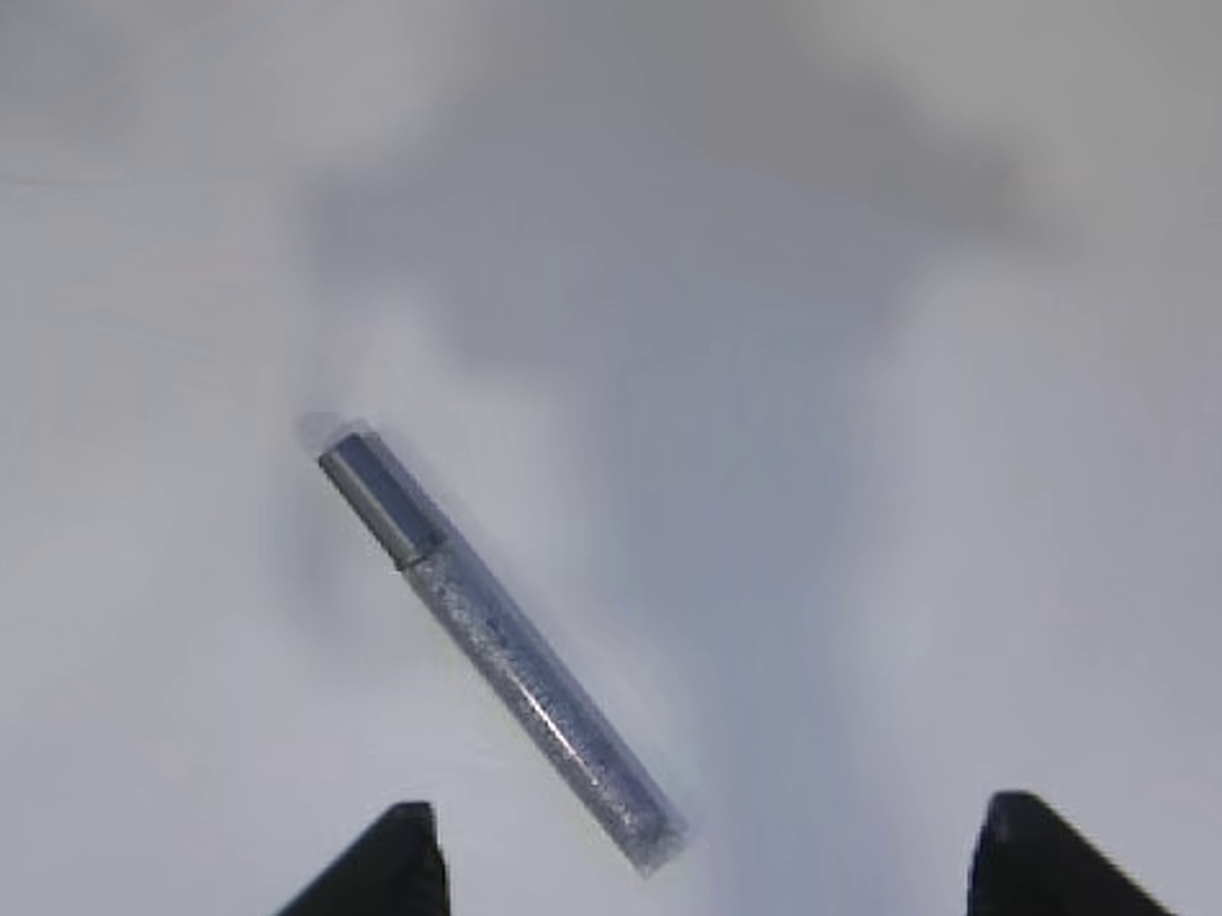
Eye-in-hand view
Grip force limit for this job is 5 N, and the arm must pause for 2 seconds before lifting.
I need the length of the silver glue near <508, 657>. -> 13.0 cm
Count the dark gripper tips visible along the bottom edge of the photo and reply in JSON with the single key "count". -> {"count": 2}
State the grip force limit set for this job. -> The grip force limit is 5 N.
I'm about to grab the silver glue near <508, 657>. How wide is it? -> 1.6 cm
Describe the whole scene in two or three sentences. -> A slim tube with a glittery silver body and a smooth, shiny section at one end lies diagonally on a plain pale surface. Soft grey shadows spread across the surface above and to the right of it. The dark tips of a gripper poke in at the bottom left and bottom right.
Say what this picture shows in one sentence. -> The picture shows a slender, sparkly silver tube lying on a pale surface, with dark gripper tips at the bottom edge.
